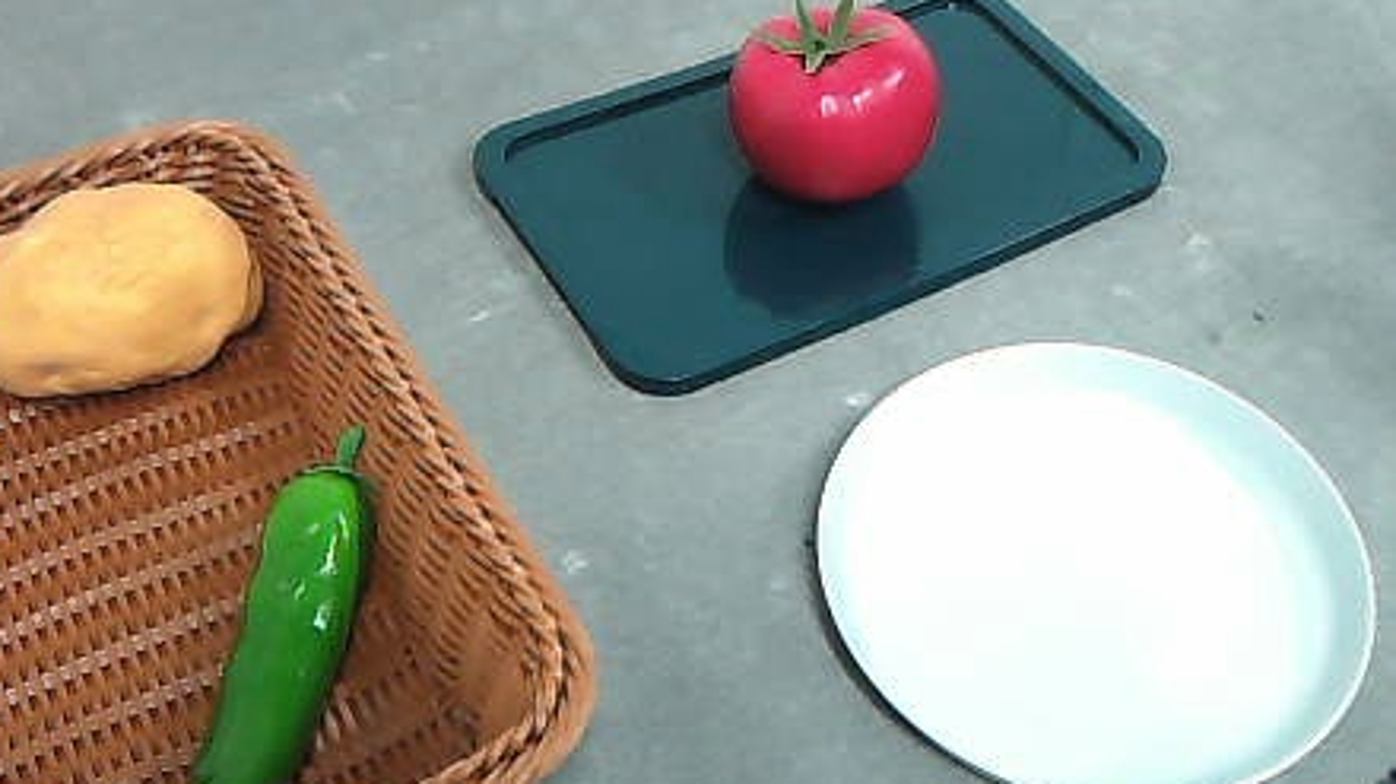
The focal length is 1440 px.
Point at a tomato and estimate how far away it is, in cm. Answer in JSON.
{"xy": [839, 99], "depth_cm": 54.9}
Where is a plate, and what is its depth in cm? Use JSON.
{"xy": [1099, 572], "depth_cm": 49.4}
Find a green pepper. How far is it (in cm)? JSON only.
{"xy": [287, 633], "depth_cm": 41.7}
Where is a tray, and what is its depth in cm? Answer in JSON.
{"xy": [1029, 157], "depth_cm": 62.7}
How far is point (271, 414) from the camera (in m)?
0.503
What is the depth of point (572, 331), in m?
0.550
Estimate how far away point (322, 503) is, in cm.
44.1
